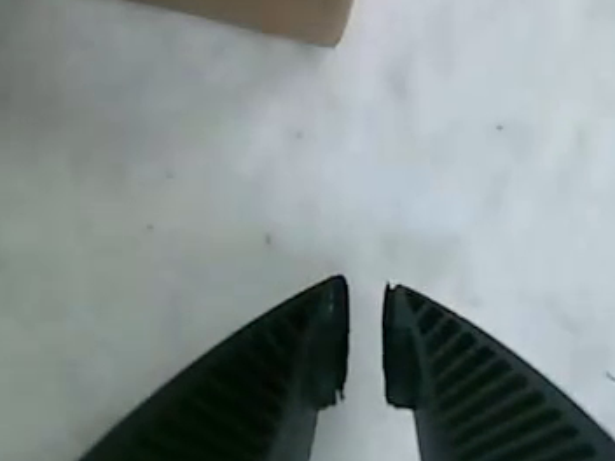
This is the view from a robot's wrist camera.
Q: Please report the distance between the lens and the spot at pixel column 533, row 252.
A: 19.5 centimeters.
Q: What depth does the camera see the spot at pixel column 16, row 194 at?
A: 19.5 centimeters.
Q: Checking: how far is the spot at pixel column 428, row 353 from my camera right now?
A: 12.0 centimeters.
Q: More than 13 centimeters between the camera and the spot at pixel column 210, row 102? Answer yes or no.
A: Yes.
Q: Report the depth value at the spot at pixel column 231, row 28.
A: 19.8 centimeters.
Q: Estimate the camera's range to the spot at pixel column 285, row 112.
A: 19.7 centimeters.
